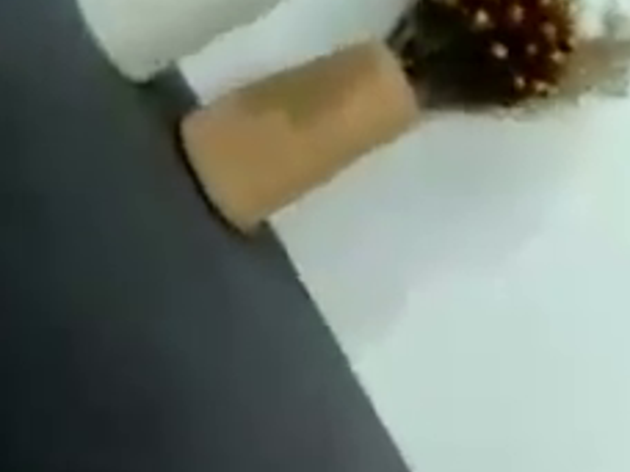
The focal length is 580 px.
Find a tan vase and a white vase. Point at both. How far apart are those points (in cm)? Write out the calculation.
Tan vase: pixel (288, 131), depth: about 33.5 cm
White vase: pixel (153, 6), depth: about 28.3 cm
Gap in the image plane: about 9.4 cm
Depth gap = 33.5 - 28.3 = 5.2 cm
Total distance = sqrt(gap in the image plane^2 + depth gap^2) = sqrt(9.4^2 + 5.2^2) = 10.7 cm
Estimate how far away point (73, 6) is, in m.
0.276
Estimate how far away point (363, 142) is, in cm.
34.5
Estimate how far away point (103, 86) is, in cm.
26.7
